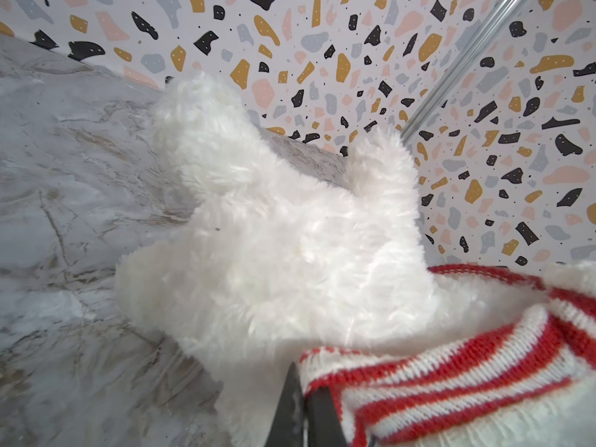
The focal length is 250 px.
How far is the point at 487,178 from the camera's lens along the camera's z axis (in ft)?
2.24

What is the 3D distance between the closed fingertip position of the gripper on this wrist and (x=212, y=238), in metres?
0.07

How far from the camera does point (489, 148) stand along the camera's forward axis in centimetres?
68.5

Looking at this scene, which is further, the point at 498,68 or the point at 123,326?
the point at 498,68

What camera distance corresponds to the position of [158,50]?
0.49m

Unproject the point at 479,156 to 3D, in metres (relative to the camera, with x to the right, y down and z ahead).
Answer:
(0.511, -0.175, 0.700)

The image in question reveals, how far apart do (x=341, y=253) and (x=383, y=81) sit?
2.387 ft

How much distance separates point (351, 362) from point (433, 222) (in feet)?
2.63

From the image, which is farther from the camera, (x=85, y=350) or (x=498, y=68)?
(x=498, y=68)

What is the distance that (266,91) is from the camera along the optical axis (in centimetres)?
60.7

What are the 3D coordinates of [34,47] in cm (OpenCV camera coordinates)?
(-39.4, -24.6, 39.8)

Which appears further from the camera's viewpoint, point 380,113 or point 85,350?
point 380,113

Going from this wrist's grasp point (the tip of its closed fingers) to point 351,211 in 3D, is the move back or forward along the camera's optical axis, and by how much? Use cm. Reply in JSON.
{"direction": "forward", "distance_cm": 3.4}

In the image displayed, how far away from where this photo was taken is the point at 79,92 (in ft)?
1.25

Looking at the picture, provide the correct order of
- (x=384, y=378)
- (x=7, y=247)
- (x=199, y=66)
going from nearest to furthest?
(x=384, y=378) → (x=7, y=247) → (x=199, y=66)

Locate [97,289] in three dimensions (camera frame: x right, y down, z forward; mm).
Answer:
(-177, 55, 224)

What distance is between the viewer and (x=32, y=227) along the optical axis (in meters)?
0.23

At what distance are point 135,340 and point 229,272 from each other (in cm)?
16.9

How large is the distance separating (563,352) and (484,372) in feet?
0.11

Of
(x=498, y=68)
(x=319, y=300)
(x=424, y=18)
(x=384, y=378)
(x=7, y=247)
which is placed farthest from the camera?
(x=498, y=68)

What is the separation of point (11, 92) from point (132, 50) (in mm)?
213

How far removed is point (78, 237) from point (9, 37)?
14.40 inches

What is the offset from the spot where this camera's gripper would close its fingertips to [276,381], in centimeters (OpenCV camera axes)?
(-1.0, 0.3, 0.5)

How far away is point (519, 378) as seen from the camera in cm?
8.3

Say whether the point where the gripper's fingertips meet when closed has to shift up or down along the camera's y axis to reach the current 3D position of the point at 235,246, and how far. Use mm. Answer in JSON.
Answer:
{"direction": "up", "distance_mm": 45}

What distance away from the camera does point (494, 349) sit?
0.09 metres

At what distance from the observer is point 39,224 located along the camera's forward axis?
23.7 cm
